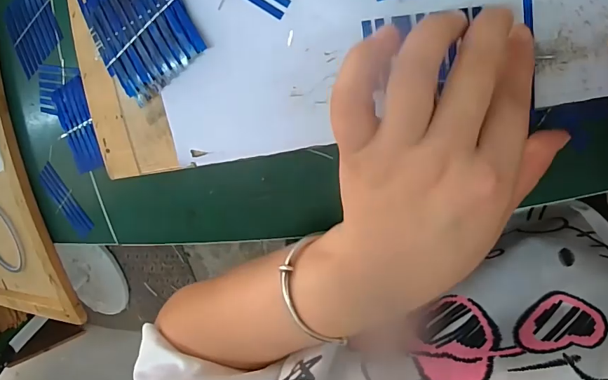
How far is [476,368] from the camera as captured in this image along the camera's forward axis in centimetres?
21.6

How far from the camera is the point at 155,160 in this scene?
265mm

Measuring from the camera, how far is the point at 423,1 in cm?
18.5

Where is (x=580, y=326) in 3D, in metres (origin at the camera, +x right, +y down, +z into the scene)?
(0.163, 0.093, 0.218)

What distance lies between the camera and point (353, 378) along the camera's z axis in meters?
0.233

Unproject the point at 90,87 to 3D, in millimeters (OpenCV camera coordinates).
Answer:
(-148, -62, 263)

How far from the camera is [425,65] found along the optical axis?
0.148 meters

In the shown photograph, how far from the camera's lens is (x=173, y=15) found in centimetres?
21.8

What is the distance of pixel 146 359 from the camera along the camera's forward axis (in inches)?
10.84

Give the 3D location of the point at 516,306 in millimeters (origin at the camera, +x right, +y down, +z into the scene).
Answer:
(129, 79, 243)

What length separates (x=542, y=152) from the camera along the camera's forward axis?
193mm

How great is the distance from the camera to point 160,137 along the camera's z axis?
0.842 feet
